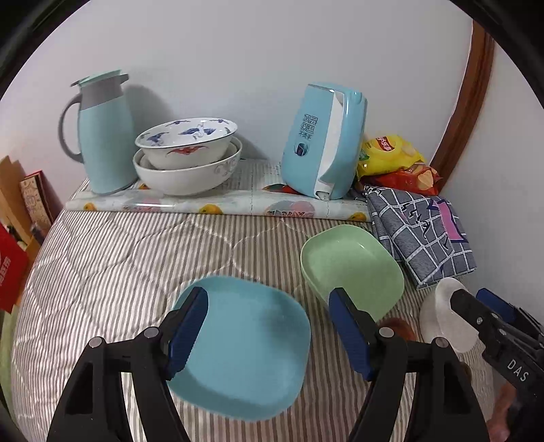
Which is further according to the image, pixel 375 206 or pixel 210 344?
pixel 375 206

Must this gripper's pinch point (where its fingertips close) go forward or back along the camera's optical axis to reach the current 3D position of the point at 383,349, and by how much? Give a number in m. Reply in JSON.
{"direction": "back", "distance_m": 0.067}

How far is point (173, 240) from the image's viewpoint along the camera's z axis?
0.28m

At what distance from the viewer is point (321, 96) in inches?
10.25

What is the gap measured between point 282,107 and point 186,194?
0.27 m

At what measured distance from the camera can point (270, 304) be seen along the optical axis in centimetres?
21.7

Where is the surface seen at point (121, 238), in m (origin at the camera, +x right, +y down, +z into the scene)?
(-0.231, 0.003, 0.269)

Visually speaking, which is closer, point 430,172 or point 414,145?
point 430,172

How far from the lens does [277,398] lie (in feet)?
0.51

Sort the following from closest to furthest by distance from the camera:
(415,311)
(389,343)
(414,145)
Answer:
(389,343) < (415,311) < (414,145)

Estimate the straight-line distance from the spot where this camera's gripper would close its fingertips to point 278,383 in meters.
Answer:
0.12

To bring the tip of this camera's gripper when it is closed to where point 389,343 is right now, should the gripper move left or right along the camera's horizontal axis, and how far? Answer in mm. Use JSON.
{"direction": "right", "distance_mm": 48}

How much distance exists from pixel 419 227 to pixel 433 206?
0.224ft

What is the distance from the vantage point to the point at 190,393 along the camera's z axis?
147 millimetres

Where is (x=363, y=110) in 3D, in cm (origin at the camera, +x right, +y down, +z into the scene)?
(12.4, -16.5, 21.8)

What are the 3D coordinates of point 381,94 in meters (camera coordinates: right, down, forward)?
(0.258, -0.325, 0.344)

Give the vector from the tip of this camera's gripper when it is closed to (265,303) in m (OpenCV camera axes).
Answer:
(-0.003, 0.038, 0.088)

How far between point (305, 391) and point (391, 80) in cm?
59.0

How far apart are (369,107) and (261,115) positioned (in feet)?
0.82

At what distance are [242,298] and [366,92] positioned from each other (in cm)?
47.6

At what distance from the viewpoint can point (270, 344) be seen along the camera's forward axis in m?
0.20

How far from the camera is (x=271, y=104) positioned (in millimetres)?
369

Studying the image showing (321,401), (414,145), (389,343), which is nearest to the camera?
(389,343)

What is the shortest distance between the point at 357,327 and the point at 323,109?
0.30 metres

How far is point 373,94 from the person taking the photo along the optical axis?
1.138ft

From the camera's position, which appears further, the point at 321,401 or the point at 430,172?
the point at 430,172

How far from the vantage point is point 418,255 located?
0.25 meters
